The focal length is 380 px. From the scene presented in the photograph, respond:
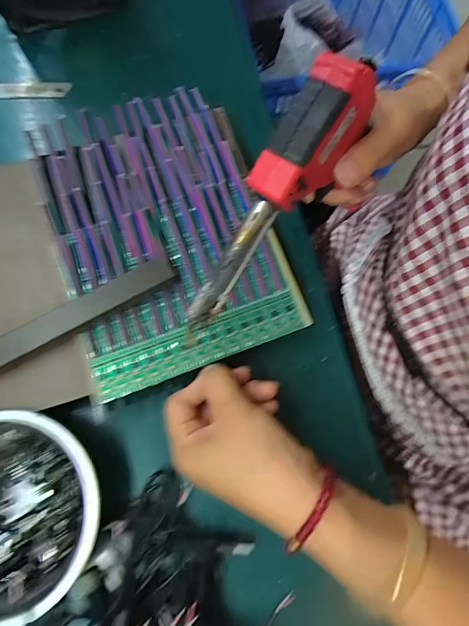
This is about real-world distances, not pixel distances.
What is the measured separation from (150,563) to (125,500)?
4.6 centimetres

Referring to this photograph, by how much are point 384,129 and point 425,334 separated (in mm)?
136

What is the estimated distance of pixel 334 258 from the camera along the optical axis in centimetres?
44.5

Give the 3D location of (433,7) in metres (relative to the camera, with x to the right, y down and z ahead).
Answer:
(0.508, -0.779, 0.969)

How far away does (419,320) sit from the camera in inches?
10.22

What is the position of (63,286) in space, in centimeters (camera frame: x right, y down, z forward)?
(-13.0, -2.0, 28.8)

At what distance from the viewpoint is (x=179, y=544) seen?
0.844 feet

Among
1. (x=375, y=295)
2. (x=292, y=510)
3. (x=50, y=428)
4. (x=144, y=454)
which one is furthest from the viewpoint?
(x=375, y=295)

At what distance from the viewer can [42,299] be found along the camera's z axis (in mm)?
288

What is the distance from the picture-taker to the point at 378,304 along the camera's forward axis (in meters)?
0.360

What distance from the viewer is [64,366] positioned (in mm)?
275

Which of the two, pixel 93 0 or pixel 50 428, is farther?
pixel 93 0

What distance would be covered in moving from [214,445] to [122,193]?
7.86 inches

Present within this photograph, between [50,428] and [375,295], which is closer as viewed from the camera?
[50,428]

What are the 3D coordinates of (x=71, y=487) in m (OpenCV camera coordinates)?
(-0.118, 0.126, 0.275)

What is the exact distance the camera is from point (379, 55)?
104.7cm

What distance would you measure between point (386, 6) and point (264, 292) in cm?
113.8

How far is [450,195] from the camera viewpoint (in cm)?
21.1

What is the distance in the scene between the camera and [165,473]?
0.284 m

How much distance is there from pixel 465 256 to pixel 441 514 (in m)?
0.266

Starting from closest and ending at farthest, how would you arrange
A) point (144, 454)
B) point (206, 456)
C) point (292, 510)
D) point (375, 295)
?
point (292, 510), point (206, 456), point (144, 454), point (375, 295)

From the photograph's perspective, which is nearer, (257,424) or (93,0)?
(257,424)

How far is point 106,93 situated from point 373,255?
1.038ft
